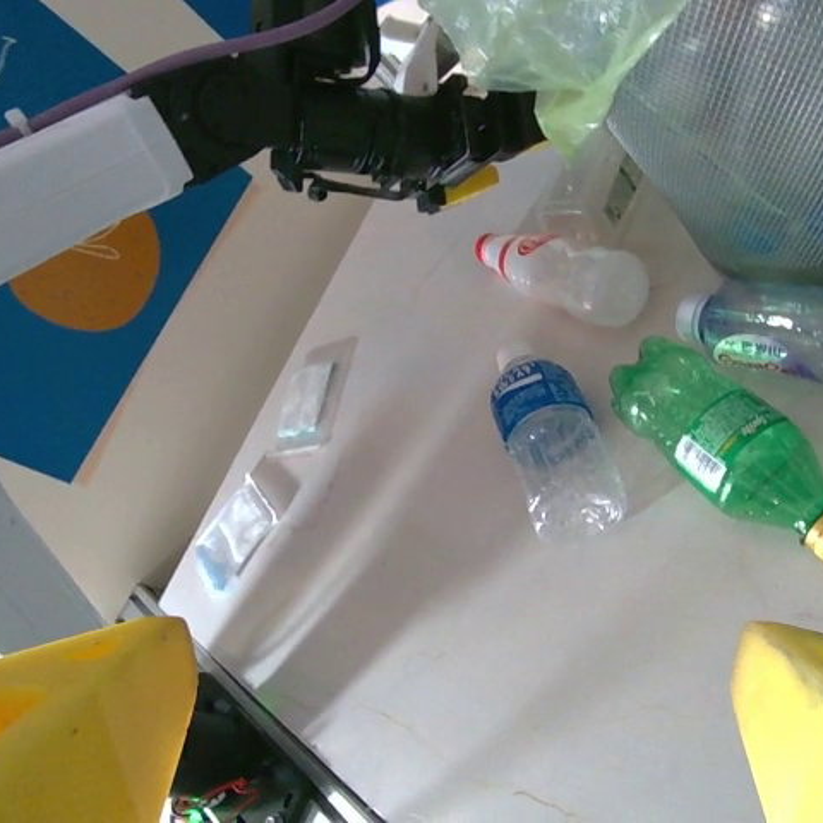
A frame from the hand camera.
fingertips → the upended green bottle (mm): 294
